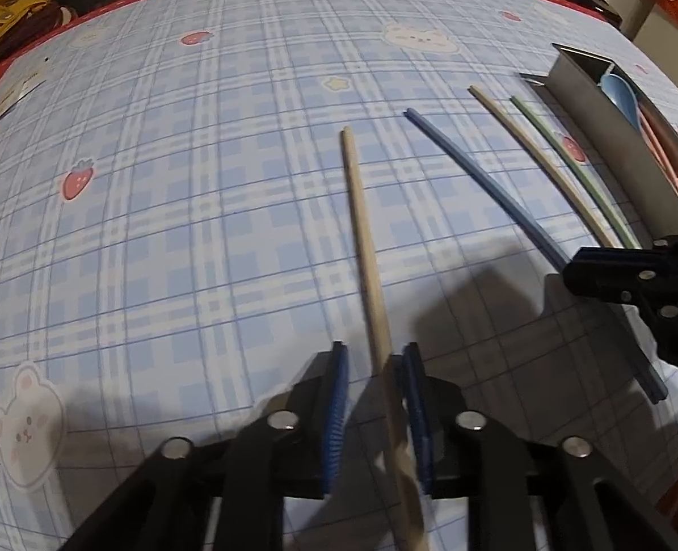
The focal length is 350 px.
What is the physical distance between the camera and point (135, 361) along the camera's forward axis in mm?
124

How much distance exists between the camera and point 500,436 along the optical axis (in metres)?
0.068

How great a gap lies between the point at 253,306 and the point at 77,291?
0.303 ft

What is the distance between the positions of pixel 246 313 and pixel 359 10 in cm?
29.2

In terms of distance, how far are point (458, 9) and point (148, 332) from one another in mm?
401

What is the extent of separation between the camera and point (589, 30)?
1.128 feet

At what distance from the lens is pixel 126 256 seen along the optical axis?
143 mm

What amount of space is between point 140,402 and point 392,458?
100 mm

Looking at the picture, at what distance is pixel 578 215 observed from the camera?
0.551ft

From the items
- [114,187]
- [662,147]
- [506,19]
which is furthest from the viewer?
[506,19]

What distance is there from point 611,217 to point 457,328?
137 mm

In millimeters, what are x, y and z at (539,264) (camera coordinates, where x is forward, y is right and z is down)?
(152, 98, -5)

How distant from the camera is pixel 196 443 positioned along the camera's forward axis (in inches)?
4.45

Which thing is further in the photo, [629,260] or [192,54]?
[192,54]

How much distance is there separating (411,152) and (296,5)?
220mm

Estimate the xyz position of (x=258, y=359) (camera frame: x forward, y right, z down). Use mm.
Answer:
(128, -31, 32)

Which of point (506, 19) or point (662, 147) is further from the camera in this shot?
point (506, 19)

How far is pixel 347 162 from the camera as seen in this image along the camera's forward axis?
0.559 ft

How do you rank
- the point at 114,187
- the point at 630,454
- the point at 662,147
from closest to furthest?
the point at 630,454, the point at 114,187, the point at 662,147

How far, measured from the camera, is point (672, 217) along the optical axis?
0.144 metres

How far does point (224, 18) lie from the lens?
0.797 ft

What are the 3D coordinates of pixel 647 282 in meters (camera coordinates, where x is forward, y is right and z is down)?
(0.096, 0.118, 0.003)

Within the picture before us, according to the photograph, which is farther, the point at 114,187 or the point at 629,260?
the point at 114,187
